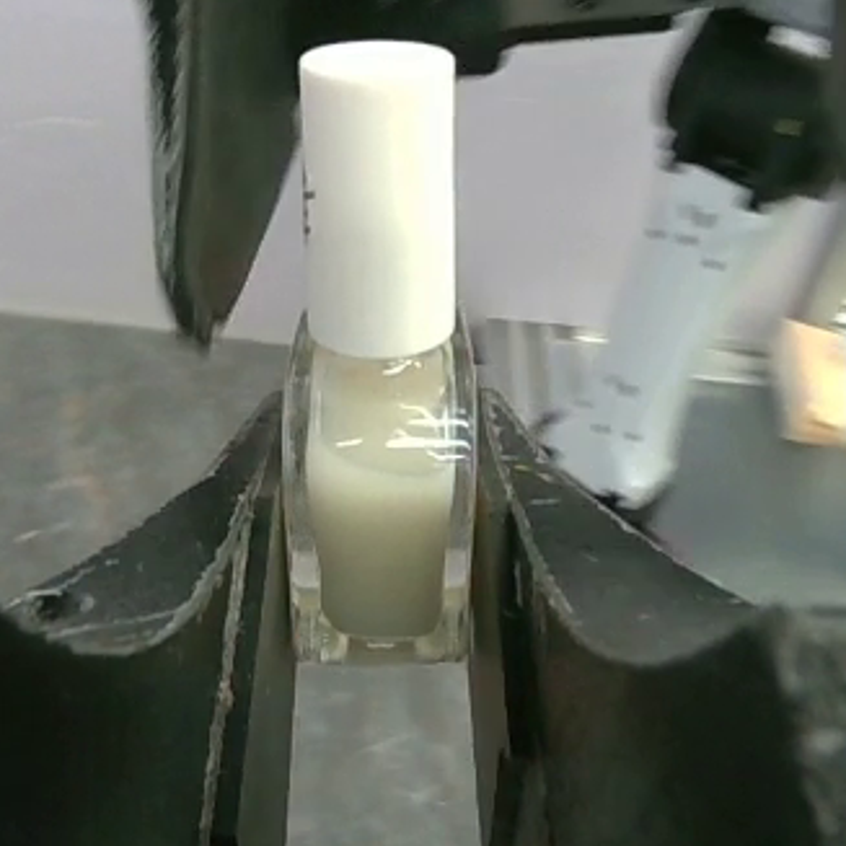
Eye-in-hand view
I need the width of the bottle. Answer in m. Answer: 0.020
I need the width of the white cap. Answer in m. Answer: 0.015
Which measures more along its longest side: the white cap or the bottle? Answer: bottle
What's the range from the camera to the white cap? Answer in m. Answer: 0.101
